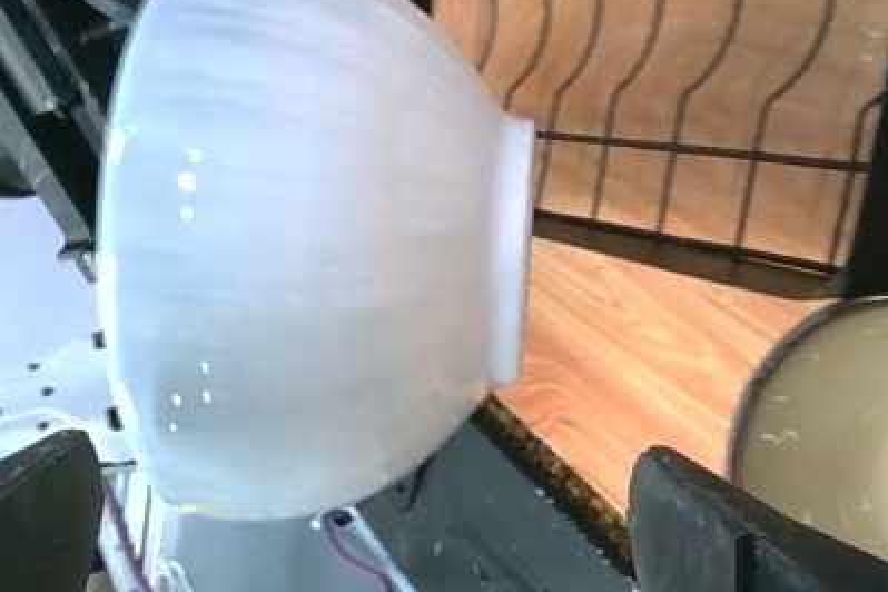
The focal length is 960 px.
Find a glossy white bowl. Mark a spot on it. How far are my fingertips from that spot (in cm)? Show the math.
Where the fingertips would meet: at (361, 453), depth ~ 14.9 cm
Glossy white bowl: at (314, 225), depth ~ 15.4 cm
Ahead = object depth - fingertip depth = 15.4 - 14.9 = 0.5 cm
Right of the fingertips ~ -0.8 cm
Down from the fingertips ~ -3.6 cm
Straight-line distance = sqrt(ahead**2 + right**2 + down**2) = sqrt(0.5**2 + (-0.8)**2 + (-3.6)**2) = 3.7 cm
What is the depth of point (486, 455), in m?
0.49
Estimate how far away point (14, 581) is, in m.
0.12
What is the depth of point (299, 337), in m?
0.16
